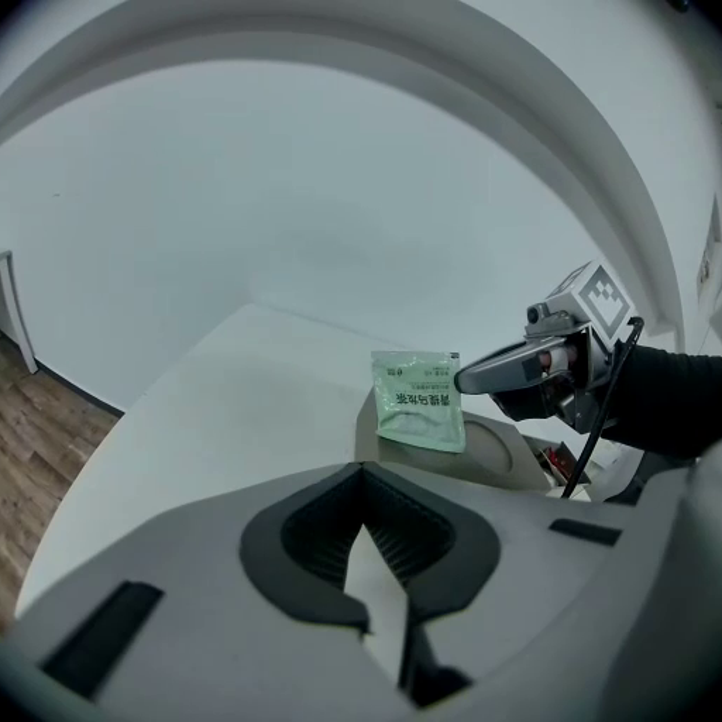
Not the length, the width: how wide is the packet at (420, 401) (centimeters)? 7.9 centimeters.
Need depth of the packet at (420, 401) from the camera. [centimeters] 18.7 centimeters.
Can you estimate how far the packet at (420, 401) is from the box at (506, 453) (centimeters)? 16.0 centimeters.
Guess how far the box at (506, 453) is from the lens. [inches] 8.9 inches.
